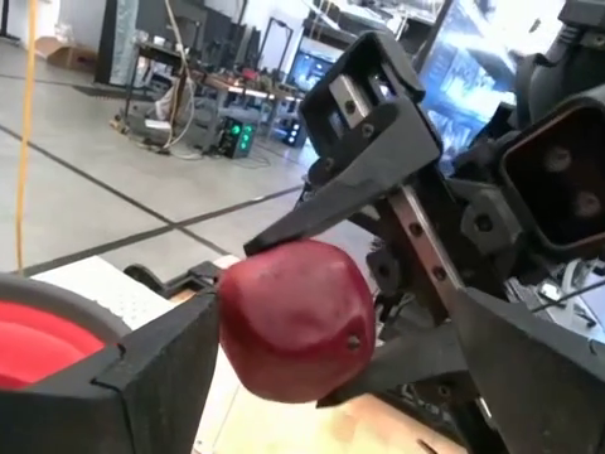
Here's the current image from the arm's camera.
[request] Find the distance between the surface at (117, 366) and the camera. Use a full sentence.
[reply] The camera's distance to the surface at (117, 366) comes out to 0.06 m.
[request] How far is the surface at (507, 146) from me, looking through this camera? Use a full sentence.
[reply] In this image, the depth of the surface at (507, 146) is roughly 0.16 m.
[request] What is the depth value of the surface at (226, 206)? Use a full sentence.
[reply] Looking through the camera, the surface at (226, 206) is about 3.53 m away.
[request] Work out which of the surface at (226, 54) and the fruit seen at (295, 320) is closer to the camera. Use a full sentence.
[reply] Comparing how far the surface at (226, 54) and the fruit seen at (295, 320) are from the camera, the nearer is the fruit seen at (295, 320).
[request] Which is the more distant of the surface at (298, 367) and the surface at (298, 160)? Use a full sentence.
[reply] Of the surface at (298, 367) and the surface at (298, 160), the more remote from the camera is the surface at (298, 160).
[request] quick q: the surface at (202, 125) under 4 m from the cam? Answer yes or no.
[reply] No
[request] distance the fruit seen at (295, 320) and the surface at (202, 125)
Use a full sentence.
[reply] As the crow flies, the fruit seen at (295, 320) to the surface at (202, 125) is 5.19 m.
